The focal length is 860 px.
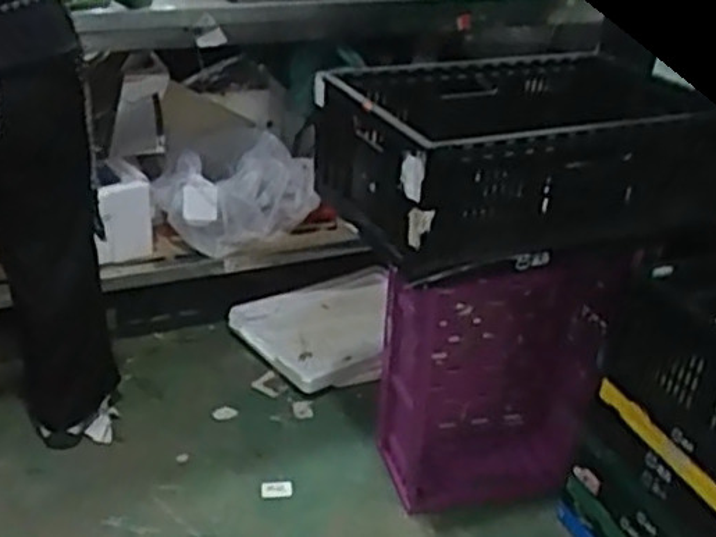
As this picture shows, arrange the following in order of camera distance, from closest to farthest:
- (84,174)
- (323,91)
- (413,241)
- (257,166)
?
(413,241) → (323,91) → (84,174) → (257,166)

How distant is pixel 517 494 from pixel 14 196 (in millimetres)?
1121

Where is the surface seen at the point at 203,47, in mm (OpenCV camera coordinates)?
(-317, -453, 1747)

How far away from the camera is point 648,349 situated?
5.287ft

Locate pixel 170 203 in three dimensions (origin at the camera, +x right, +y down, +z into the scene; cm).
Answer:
(-45.5, -15.7, 206.1)

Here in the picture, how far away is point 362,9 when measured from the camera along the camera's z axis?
1.768 meters

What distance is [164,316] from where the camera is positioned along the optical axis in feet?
7.141

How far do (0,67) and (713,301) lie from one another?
49.92 inches

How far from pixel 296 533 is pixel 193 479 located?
0.866 feet

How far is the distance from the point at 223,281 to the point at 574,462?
101.4 cm

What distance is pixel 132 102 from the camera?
2.199 metres

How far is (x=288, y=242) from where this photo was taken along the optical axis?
218.9 centimetres

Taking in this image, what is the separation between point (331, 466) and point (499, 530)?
35.3cm

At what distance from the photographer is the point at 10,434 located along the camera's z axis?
1.777 metres

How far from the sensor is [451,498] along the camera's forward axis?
1.676m

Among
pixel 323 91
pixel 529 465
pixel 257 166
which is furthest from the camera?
pixel 257 166

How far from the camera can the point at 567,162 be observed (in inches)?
49.24

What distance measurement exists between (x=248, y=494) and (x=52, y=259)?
0.604 m

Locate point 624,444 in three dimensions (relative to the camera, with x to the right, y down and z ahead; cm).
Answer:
(43.6, 28.8, 141.5)

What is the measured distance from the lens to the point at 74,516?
1619mm

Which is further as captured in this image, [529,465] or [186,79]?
[186,79]

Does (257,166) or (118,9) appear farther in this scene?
(257,166)

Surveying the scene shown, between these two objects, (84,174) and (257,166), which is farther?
(257,166)
